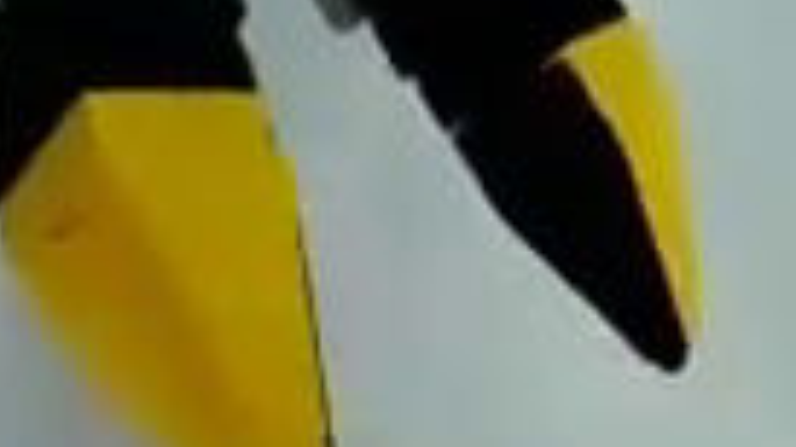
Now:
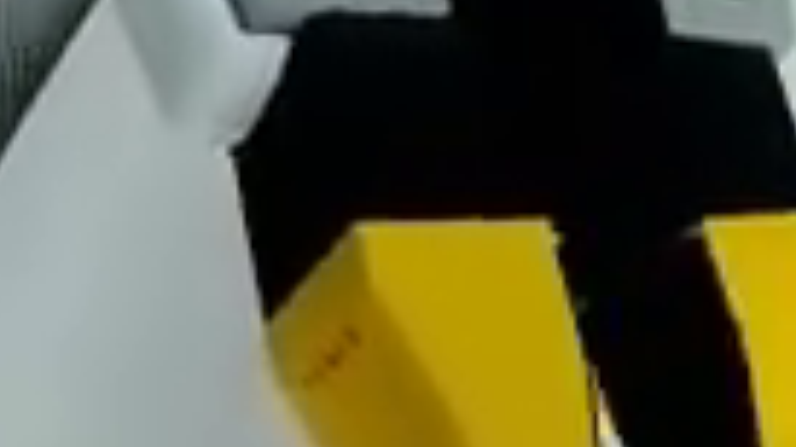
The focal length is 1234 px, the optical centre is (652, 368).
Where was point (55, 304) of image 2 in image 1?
out of view
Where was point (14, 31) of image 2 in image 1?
out of view
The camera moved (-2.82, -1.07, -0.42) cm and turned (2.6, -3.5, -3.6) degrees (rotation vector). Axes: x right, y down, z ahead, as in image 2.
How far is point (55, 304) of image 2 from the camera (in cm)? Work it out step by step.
Match in image 1: out of view, so can't triangulate
Depth ~ 24.8 cm
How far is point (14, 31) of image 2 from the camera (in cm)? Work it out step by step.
Match in image 1: out of view, so can't triangulate
Depth ~ 29.3 cm
